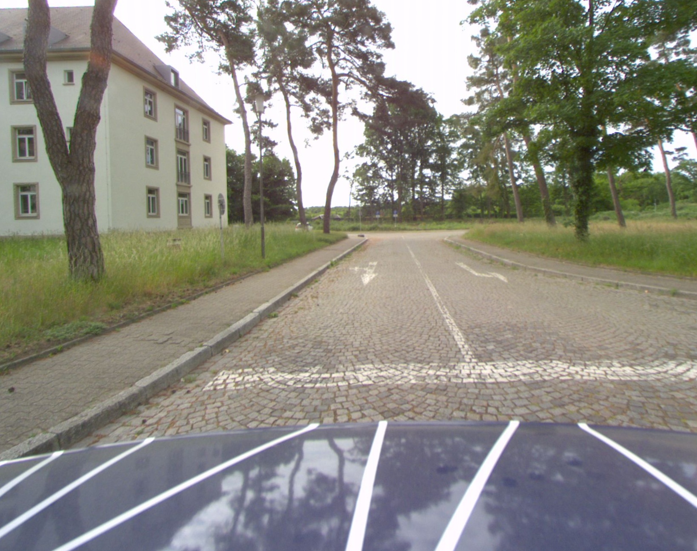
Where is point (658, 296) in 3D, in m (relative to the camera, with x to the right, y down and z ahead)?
(6.27, 0.43, 7.40)

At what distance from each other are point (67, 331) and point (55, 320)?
0.48 metres

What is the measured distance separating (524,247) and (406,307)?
11308mm

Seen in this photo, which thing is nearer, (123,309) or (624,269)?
(123,309)

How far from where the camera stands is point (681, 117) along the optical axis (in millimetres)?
10409

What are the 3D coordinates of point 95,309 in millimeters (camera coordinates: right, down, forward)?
(-3955, 481, 6667)

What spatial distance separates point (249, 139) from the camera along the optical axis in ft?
64.8

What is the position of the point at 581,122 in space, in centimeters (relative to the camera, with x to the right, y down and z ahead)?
(758, -493, 1149)

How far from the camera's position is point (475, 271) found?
12.2 meters

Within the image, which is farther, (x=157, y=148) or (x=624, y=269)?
(x=157, y=148)

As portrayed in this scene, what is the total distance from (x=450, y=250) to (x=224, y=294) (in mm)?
14211

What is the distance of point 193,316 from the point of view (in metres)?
7.14

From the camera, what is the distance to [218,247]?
11226 millimetres

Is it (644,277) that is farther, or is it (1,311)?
(644,277)

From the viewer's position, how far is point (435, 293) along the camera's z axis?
28.3ft

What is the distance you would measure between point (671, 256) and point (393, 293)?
6967 mm

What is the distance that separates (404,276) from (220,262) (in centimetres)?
514

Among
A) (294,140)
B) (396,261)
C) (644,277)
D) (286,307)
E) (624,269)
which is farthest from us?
(294,140)

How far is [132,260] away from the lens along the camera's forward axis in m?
8.53

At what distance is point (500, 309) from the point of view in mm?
6994

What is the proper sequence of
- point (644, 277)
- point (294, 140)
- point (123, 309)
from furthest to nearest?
point (294, 140)
point (644, 277)
point (123, 309)

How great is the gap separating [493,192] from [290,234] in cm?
2782

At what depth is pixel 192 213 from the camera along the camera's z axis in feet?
111
